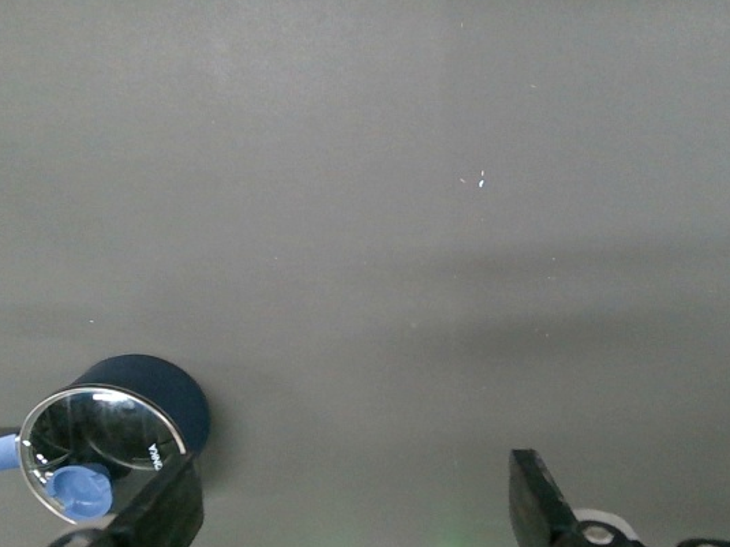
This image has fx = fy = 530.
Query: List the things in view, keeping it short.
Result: Dark lidded container, grey surface, black gripper fingers.
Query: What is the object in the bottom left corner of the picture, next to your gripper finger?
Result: It is a dark navy pot-like container with a clear lid and a light blue knob.
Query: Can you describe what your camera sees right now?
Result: I see a mostly bare, plain grey surface with a few tiny white specks on it. At the lower left is a dark navy pot-like container with a clear, metal-rimmed lid and light blue parts. The black fingers of my gripper show along the bottom edge.
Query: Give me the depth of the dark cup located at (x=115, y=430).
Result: about 543 millimeters
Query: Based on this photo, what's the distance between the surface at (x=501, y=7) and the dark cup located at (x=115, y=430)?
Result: about 559 millimeters
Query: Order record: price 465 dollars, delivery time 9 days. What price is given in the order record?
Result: The price given is 465 dollars.
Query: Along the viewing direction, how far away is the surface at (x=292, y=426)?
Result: about 615 millimeters
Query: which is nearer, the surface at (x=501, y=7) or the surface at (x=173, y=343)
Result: the surface at (x=501, y=7)
